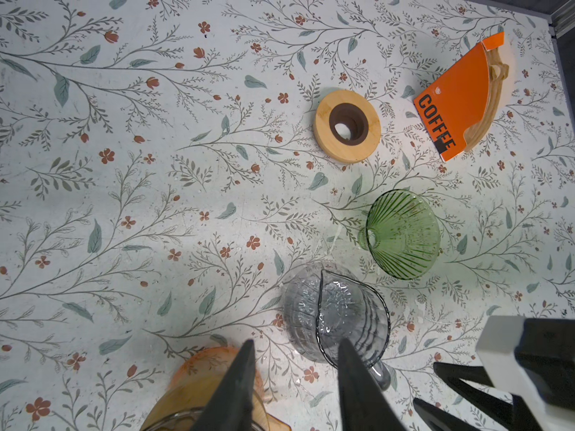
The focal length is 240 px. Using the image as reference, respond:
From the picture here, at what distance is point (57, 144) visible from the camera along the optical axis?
28.7 centimetres

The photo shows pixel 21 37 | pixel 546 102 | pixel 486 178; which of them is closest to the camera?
pixel 21 37

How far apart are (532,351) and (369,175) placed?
271mm

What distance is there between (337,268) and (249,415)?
0.26 m

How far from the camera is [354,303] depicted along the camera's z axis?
12.81 inches

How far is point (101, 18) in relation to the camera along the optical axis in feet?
1.05

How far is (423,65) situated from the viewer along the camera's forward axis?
419mm

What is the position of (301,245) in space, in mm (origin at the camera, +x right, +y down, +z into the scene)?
(20, 38, 324)

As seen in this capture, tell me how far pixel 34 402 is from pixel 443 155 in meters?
0.59

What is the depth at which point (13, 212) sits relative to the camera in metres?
0.27

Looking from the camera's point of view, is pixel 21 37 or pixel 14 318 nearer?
pixel 14 318

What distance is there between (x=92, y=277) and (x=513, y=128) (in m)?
0.69

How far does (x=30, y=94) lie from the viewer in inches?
11.41

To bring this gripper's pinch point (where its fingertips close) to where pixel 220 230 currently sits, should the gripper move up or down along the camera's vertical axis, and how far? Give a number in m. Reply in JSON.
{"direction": "up", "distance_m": 0.033}

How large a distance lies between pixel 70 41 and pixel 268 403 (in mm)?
476

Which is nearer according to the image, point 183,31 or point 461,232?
point 183,31

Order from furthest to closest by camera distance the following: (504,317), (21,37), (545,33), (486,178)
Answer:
(545,33) → (486,178) → (21,37) → (504,317)

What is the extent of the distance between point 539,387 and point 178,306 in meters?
0.30

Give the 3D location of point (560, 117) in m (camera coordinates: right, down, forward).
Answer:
(0.551, -0.184, 0.468)

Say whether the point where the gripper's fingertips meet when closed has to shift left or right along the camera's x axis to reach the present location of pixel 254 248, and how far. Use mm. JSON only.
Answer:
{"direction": "left", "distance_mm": 43}

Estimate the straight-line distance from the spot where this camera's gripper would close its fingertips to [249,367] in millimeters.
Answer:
19

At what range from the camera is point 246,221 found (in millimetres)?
315

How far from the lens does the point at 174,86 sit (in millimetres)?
325

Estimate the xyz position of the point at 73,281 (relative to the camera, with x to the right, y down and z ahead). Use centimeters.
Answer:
(-23.0, 6.7, 26.8)

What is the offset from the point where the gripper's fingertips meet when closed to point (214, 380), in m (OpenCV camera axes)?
(-0.059, 0.068, 0.094)

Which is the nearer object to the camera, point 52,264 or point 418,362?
point 52,264

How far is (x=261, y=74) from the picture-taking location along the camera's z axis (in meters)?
0.35
